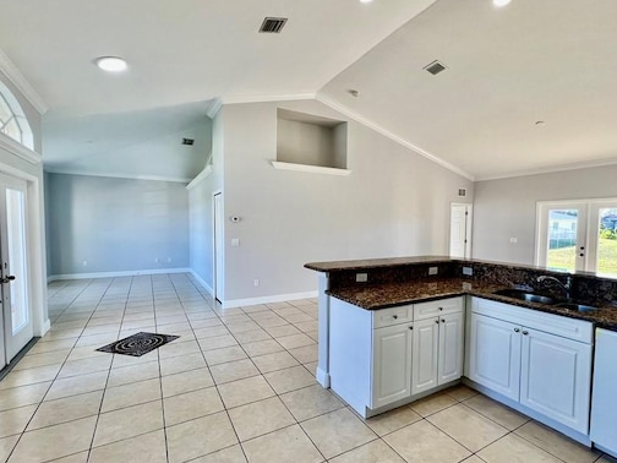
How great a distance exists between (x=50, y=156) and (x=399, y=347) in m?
8.07

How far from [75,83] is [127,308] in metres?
3.56

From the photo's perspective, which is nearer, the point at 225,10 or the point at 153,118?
the point at 225,10

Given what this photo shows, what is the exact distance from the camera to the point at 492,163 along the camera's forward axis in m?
7.28

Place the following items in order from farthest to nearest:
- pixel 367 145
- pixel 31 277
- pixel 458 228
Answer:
1. pixel 458 228
2. pixel 367 145
3. pixel 31 277

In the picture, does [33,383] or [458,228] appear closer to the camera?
[33,383]

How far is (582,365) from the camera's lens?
187 centimetres

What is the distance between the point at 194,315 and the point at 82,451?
9.95ft

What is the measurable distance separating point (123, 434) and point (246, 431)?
2.75 ft

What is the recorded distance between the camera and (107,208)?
8.89 meters

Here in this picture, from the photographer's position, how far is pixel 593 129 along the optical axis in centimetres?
487

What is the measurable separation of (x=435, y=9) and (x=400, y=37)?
1.86 feet

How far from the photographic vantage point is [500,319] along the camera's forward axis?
7.78ft

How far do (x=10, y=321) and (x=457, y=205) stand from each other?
866 cm

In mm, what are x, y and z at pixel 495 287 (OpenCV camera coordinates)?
(1729, 516, 2807)

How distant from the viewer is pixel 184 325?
4635 mm

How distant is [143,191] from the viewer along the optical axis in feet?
30.4

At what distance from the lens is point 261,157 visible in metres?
5.64

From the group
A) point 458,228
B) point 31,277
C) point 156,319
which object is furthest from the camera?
point 458,228

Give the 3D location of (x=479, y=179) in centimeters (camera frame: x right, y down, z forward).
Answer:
(473, -142, 848)

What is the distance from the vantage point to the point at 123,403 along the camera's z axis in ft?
8.72

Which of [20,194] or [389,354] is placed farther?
[20,194]

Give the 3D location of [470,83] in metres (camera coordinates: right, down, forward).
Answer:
(2.33, -2.11, 4.45)
